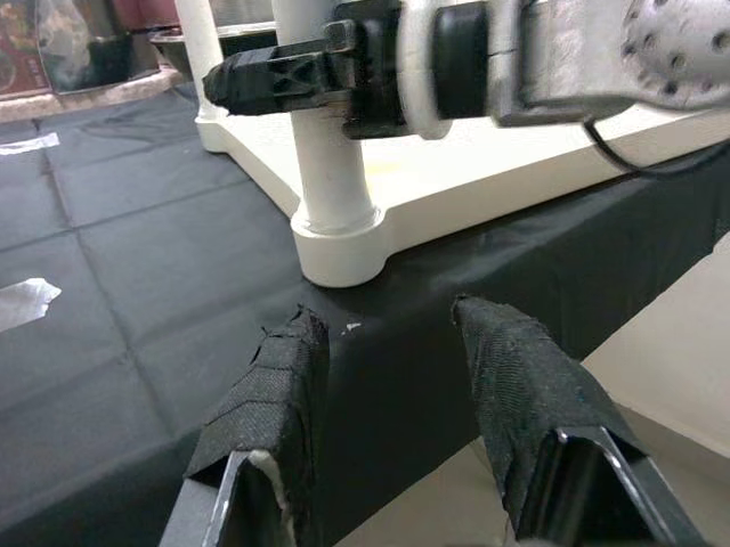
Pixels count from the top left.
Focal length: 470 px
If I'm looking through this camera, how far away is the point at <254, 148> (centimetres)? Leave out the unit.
43.3
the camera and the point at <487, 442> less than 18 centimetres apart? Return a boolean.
true
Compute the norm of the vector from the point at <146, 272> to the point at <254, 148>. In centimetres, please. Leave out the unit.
16.6
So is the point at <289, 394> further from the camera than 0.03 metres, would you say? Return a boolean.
true
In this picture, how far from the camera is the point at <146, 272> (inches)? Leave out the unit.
12.7
